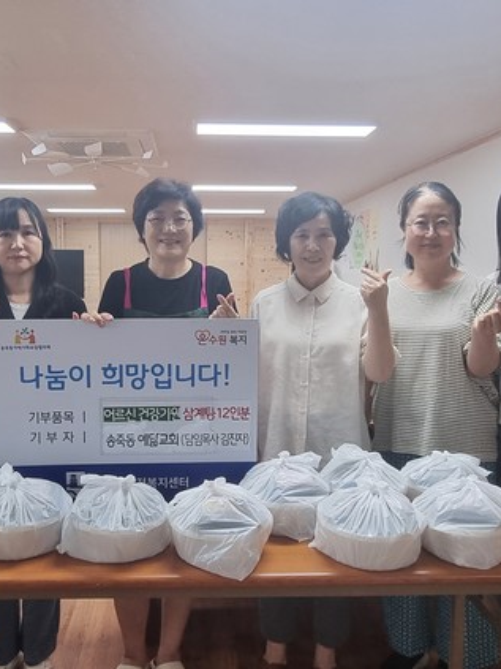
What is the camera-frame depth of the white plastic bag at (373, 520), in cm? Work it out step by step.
Edge pixels: (314, 527), (422, 527)
True span parallel to the image plane ≈ 22.6 cm
Span in the image = 422 - 314 = 108 px
Focal length ≈ 540 px
Depth = focal length · true span / span in the image = 540 · 22.6 / 108 = 113.0 cm
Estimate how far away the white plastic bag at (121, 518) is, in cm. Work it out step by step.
Edge pixels: (62, 523), (169, 523)
True span parallel to the image plane ≈ 22.7 cm
Span in the image = 169 - 62 = 107 px
Depth = focal length · true span / span in the image = 540 · 22.7 / 107 = 114.6 cm
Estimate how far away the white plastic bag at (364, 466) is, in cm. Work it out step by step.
Edge pixels: (320, 474), (406, 478)
True span parallel to the image plane ≈ 21.5 cm
Span in the image = √((406 - 320)² + (478 - 474)²) = 86 px
Depth = focal length · true span / span in the image = 540 · 21.5 / 86 = 135.0 cm
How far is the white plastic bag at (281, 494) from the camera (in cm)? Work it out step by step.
Edge pixels: (285, 451), (285, 537)
True span parallel to the image plane ≈ 20.3 cm
Span in the image = 537 - 451 = 86 px
Depth = focal length · true span / span in the image = 540 · 20.3 / 86 = 127.5 cm
